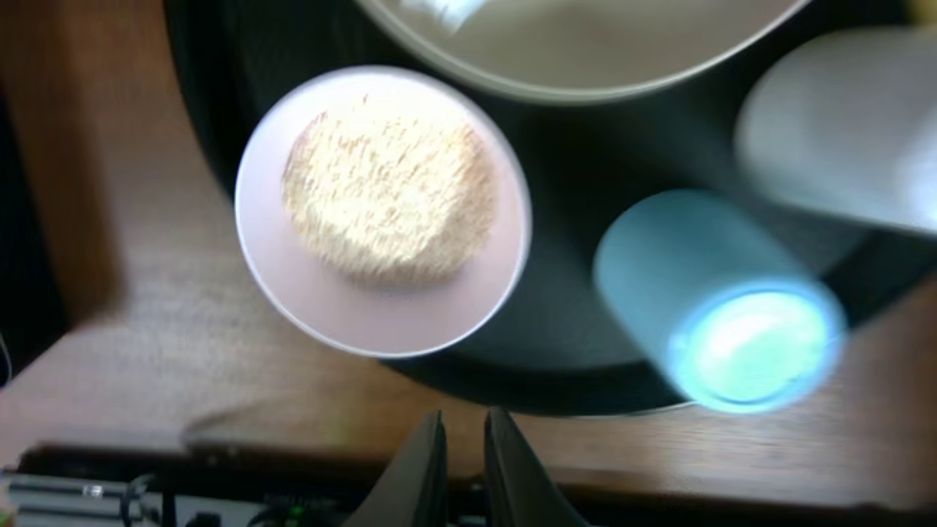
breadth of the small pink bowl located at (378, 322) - 129mm.
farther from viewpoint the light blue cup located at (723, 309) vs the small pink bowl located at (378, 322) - The small pink bowl.
